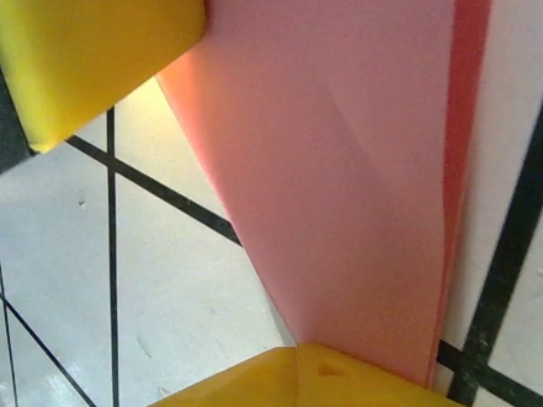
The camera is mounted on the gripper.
> Say how far the paper at [349, 142] is from pixel [462, 196]. Use cm.
1.9
> From pixel [374, 134], how far is pixel [245, 279] in cm?
4.5
> What's the depth to the paper at [349, 142] in cm?
7.5
> i need the depth for pixel [374, 134]
Use cm.
7.2
